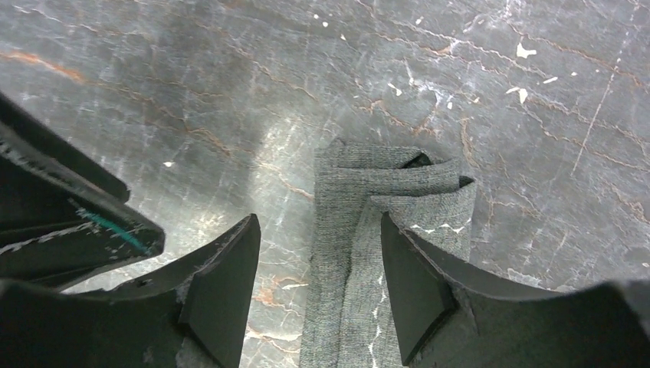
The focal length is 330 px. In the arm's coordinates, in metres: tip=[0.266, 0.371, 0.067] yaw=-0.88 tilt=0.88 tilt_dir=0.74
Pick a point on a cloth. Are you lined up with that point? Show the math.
Cloth: at (360, 230)
Where the gripper would land if lowered straight down: (324, 214)
Gap right in the image ≈ 0.020 m
Gap up in the image ≈ -0.009 m
Image right, in the arm's axes = (cos(yaw), sin(yaw)) = (cos(-0.88), sin(-0.88)) = (0.637, -0.771)
Image up, in the arm's axes = (-sin(yaw), cos(yaw)) = (0.771, 0.637)
Move = gap right * image right + gap up * image up = 0.020 * (0.637, -0.771) + (-0.009) * (0.771, 0.637) = (0.006, -0.021) m
New position = tip + move = (0.266, 0.371) + (0.006, -0.021) = (0.272, 0.350) m
Distance to move = sqrt(0.006^2 + (-0.021)^2) = 0.022 m
Lined up (within 0.02 m)? 0.022 >= 0.02, so no
